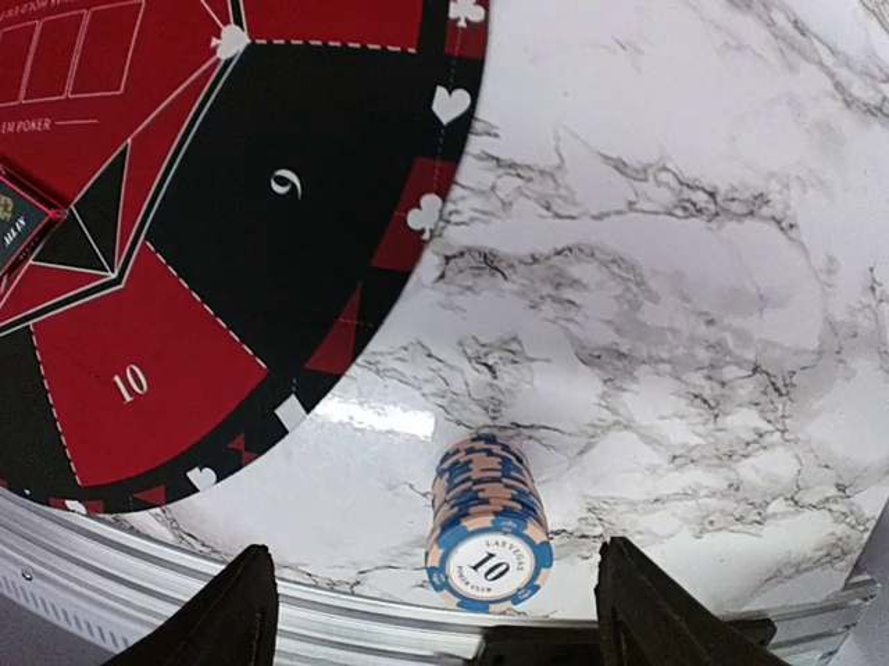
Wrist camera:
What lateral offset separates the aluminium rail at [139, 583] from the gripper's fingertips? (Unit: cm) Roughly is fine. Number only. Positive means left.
+17
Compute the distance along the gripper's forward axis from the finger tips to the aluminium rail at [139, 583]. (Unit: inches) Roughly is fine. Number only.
3
